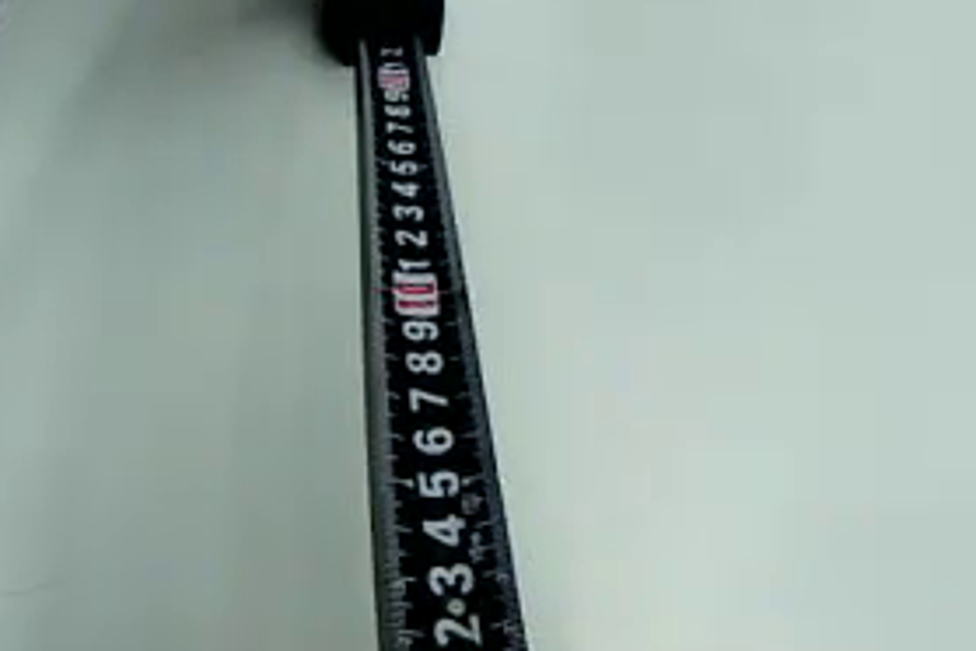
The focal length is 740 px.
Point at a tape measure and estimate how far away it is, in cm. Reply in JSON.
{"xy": [453, 642], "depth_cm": 11.7}
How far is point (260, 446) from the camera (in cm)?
16.7
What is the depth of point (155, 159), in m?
0.237
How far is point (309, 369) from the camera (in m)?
0.179
